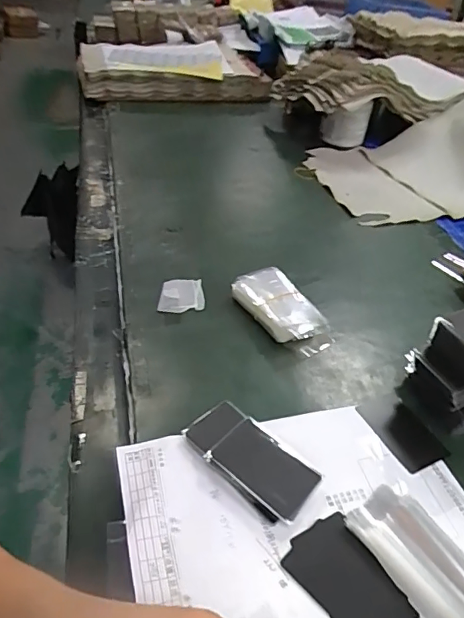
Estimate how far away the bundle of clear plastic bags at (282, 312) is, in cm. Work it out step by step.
Edges: (245, 274), (321, 351)
Actual span: about 13.0 cm
Apparent span = sqrt((321 - 245)^2 + (351 - 274)^2) = 108 px
Focal length: about 490 px
Distance from the camera = focal length * actual span / apparent span = 490 * 13.0 / 108 = 59.0 cm
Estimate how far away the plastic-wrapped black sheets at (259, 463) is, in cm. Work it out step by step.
Edges: (197, 418), (304, 504)
Actual span: about 12.2 cm
Apparent span = sqrt((304 - 197)^2 + (504 - 418)^2) = 137 px
Distance from the camera = focal length * actual span / apparent span = 490 * 12.2 / 137 = 43.6 cm
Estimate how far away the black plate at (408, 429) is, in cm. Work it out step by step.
Edges: (373, 398), (431, 464)
Actual span: about 8.8 cm
Apparent span = sqrt((431 - 373)^2 + (464 - 398)^2) = 88 px
Distance from the camera = focal length * actual span / apparent span = 490 * 8.8 / 88 = 49.0 cm
